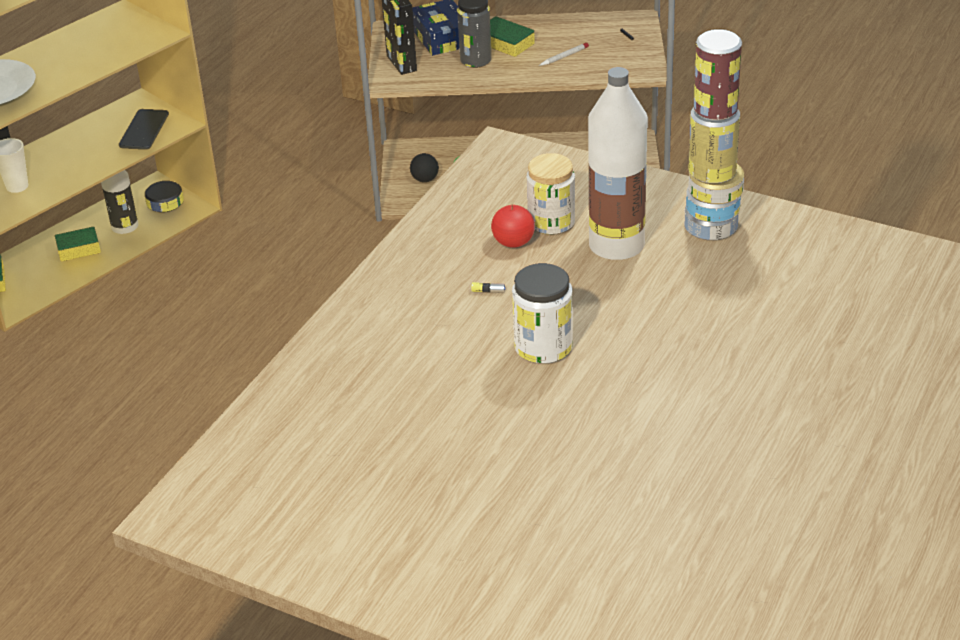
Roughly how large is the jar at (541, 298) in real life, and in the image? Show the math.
Real size ~ 14.3 cm
Edges: (541, 263), (543, 362)
Size in pixels = sqrt((543 - 541)**2 + (362 - 263)**2) = 99 px
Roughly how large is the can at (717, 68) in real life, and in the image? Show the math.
Real size ~ 13.3 cm
Edges: (715, 120), (719, 30)
Size in pixels = sqrt((719 - 715)**2 + (120 - 30)**2) = 90 px
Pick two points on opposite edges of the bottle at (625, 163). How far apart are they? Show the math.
Real size ~ 8.6 cm
Edges: (589, 163), (646, 163)
Size in pixels = 646 - 589 = 57 px
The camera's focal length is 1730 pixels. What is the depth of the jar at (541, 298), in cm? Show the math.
Distance from the camera = focal length * real size / size in pixels = 1730 * 14.3 / 99 = 249.9 cm
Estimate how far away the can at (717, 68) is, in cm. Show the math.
Distance from the camera = focal length * real size / size in pixels = 1730 * 13.3 / 90 = 255.7 cm
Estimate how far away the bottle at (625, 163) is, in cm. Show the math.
Distance from the camera = focal length * real size / size in pixels = 1730 * 8.6 / 57 = 261.0 cm
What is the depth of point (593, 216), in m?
2.666
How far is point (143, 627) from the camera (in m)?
2.962
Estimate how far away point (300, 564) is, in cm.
222.0
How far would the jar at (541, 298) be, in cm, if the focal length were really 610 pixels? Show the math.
Distance from the camera = focal length * real size / size in pixels = 610 * 14.3 / 99 = 88.1 cm
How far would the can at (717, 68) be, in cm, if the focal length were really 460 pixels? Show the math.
Distance from the camera = focal length * real size / size in pixels = 460 * 13.3 / 90 = 68.0 cm
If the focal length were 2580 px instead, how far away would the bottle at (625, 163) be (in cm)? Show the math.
Distance from the camera = focal length * real size / size in pixels = 2580 * 8.6 / 57 = 389.3 cm
